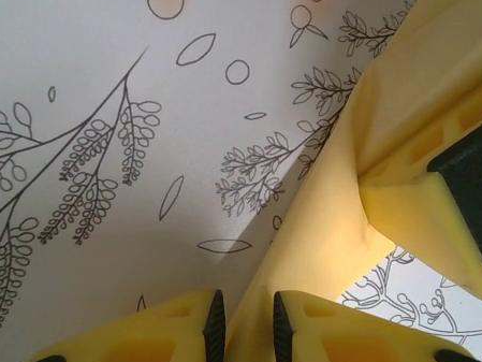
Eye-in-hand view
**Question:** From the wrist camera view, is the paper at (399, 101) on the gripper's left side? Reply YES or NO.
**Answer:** NO

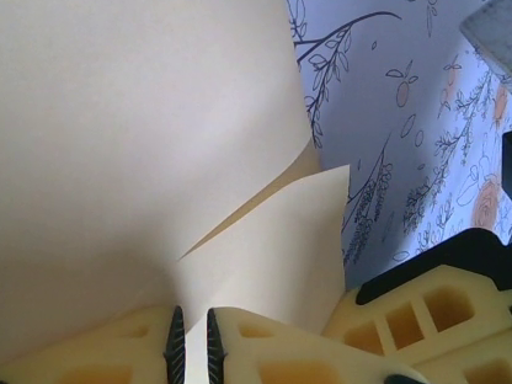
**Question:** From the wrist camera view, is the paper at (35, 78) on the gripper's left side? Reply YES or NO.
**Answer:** YES

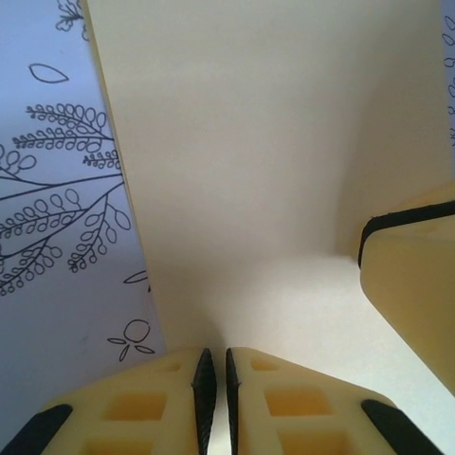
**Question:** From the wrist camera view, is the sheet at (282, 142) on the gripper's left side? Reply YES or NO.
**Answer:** NO

